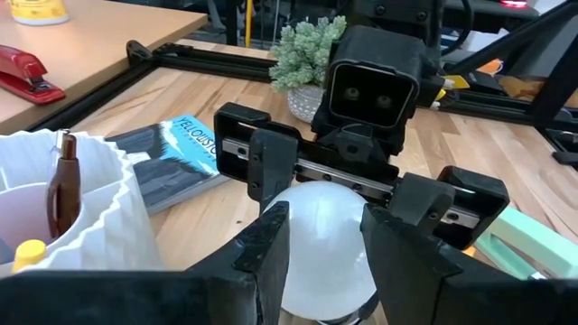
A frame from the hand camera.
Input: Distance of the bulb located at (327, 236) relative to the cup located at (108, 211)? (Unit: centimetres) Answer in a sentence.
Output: The vector from the cup located at (108, 211) to the bulb located at (327, 236) has a length of 10.4 centimetres.
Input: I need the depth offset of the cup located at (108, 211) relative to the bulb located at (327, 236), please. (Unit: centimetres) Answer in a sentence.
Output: The cup located at (108, 211) is more remote from the camera than the bulb located at (327, 236) by 2.3 centimetres.
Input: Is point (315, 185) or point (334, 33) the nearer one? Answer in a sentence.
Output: Looking at point (315, 185) and point (334, 33), what sits nearer the lens is point (315, 185).
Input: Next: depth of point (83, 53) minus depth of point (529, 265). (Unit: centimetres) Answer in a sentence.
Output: The depth gap between point (529, 265) and the farther point (83, 53) is 31.2 centimetres.
